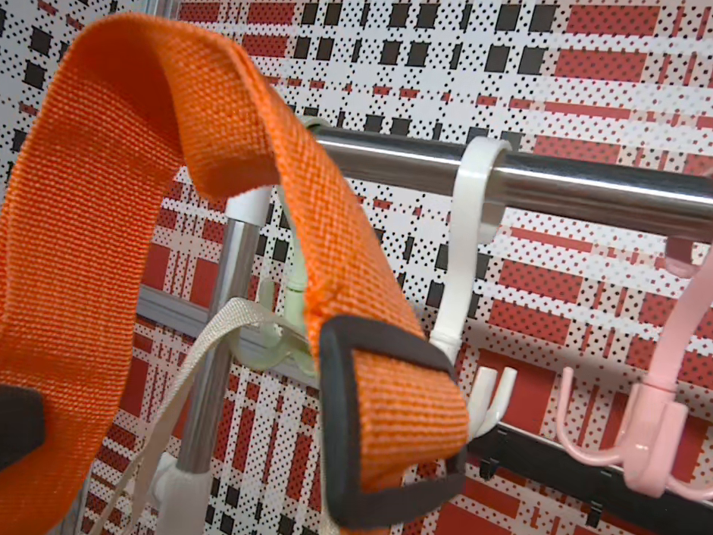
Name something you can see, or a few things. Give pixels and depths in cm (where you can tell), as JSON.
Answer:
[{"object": "buckle", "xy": [390, 430]}, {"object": "rail", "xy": [658, 202], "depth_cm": 19.1}]

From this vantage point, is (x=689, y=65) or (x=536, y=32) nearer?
(x=689, y=65)

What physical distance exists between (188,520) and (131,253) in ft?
0.649

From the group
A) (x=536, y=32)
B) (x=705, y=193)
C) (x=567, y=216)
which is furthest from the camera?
(x=536, y=32)

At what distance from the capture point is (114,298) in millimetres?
157

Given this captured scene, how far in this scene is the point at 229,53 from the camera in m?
0.103

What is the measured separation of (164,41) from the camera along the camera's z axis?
117mm

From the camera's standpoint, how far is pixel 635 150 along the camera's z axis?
0.416 meters

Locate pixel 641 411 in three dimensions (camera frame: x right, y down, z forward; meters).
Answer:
(0.109, 0.052, 0.187)

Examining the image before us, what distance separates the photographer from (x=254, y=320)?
0.855 feet

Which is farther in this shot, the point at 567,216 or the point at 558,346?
the point at 558,346

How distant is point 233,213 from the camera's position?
0.297m

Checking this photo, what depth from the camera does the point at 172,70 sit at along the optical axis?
4.77 inches

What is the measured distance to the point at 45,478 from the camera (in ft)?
0.496

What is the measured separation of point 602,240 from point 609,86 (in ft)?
0.385

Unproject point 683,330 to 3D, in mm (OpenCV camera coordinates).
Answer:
(115, 21, 175)

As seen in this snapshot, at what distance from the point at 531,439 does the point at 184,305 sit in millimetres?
409

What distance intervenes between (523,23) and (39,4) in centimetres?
49.7
